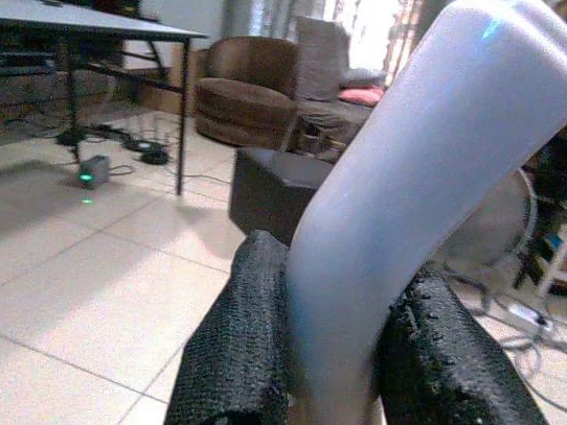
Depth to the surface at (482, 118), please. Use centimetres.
The camera is 6.2 centimetres from the surface at (482, 118).
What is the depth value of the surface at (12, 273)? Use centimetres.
110.9 centimetres from the camera.
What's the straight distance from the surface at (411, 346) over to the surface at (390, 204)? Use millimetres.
About 22 millimetres, straight-line.
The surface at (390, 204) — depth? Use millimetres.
About 66 millimetres.
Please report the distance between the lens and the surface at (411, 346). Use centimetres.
The depth is 6.4 centimetres.
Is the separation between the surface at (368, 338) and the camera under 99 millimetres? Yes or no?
Yes.
